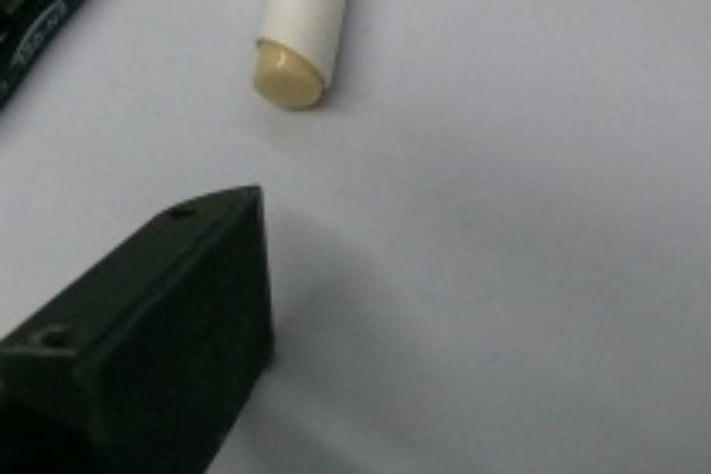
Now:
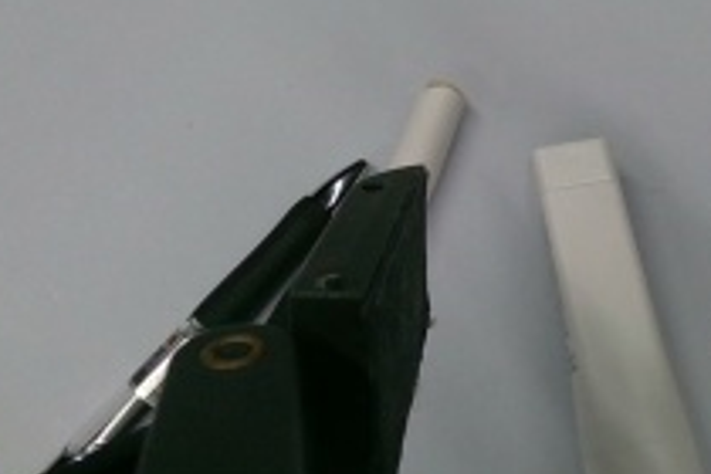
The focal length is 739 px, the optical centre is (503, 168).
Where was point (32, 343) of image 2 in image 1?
out of view
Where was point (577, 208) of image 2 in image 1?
out of view
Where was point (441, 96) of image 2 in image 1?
out of view
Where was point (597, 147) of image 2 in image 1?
out of view
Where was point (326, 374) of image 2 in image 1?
on the gripper
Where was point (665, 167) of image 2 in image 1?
out of view
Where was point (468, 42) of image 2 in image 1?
out of view
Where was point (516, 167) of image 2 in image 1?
out of view
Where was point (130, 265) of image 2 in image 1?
out of view
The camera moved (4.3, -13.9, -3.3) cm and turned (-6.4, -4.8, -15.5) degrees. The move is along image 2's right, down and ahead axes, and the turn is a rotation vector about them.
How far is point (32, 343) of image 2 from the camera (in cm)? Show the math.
In image 1: out of view, so can't triangulate
Depth by eye ≈ 17.5 cm
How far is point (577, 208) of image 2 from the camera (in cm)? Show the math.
In image 1: out of view, so can't triangulate
Depth by eye ≈ 17.3 cm
